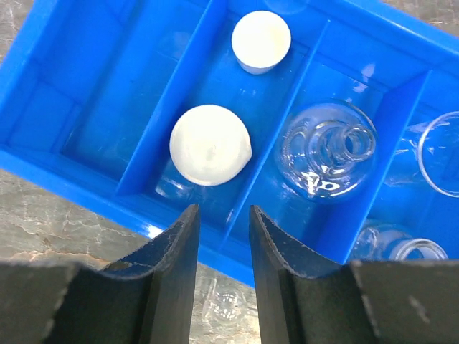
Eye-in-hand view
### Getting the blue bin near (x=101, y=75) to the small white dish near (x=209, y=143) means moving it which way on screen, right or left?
right

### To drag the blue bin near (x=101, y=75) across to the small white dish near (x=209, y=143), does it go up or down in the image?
down

